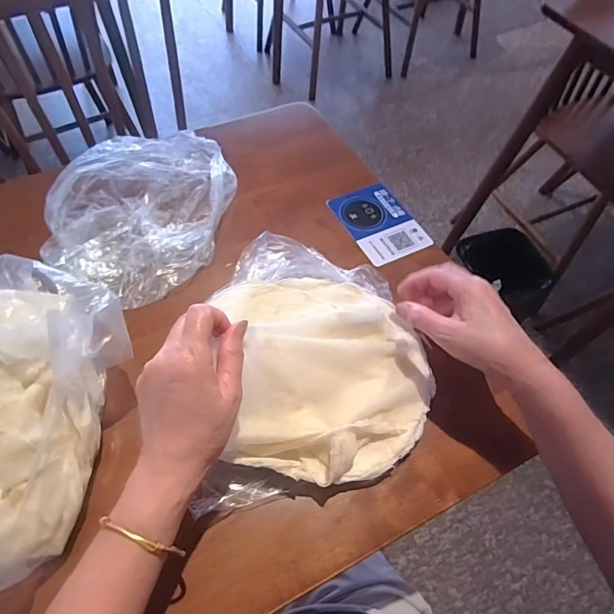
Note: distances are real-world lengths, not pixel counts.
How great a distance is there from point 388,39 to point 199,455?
2.461 metres

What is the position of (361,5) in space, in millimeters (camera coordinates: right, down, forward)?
(270, -1527, 2427)

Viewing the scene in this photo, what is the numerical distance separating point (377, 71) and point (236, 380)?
252.7 centimetres

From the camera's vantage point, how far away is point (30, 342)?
339 mm

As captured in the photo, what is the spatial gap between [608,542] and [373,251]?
0.366 m

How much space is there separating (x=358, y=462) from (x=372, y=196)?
14.49 inches

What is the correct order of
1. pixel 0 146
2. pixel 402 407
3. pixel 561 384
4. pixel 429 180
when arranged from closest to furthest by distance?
pixel 561 384 → pixel 402 407 → pixel 0 146 → pixel 429 180

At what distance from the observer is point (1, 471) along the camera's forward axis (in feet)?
0.988

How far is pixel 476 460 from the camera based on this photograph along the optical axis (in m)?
0.387

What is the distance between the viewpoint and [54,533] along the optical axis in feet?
0.973

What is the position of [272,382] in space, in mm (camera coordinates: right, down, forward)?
(-30, 67, 355)

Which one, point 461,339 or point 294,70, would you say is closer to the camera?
point 461,339

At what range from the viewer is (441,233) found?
1717 mm

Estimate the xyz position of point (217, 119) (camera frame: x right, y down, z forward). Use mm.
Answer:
(-416, -830, 2024)

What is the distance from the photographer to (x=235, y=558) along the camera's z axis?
32.2 cm

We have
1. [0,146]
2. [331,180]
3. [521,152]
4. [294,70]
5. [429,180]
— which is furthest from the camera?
[294,70]

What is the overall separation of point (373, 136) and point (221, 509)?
195.0cm

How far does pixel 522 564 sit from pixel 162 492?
1072mm

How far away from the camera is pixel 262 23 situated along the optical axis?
2.355m

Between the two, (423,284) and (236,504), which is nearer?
(236,504)

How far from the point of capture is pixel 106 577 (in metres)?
0.235

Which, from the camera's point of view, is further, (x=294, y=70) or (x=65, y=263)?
(x=294, y=70)

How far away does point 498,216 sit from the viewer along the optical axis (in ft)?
5.602
